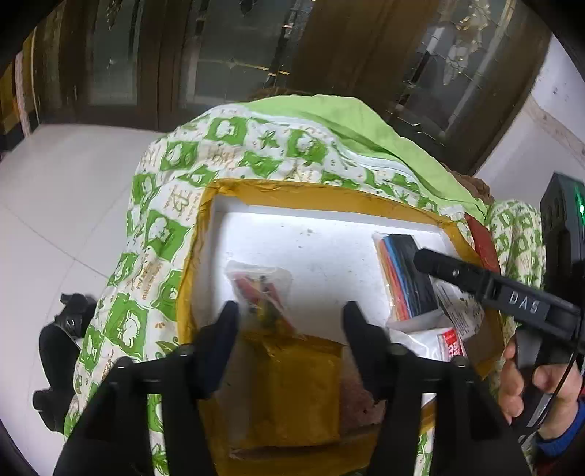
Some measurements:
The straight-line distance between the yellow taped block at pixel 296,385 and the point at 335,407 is 28 millimeters.
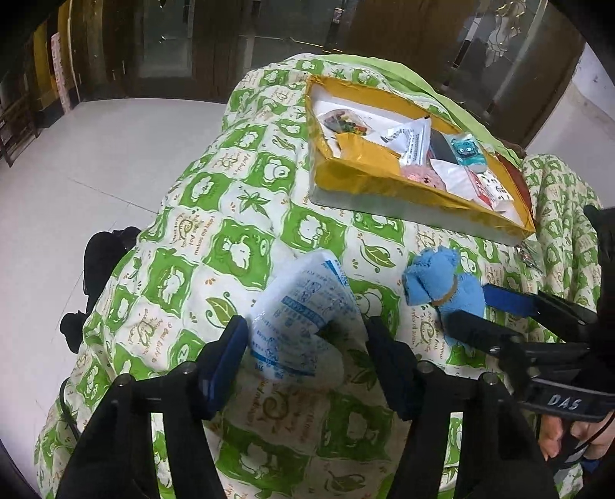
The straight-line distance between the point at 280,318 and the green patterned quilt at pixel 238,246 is 66 millimeters.
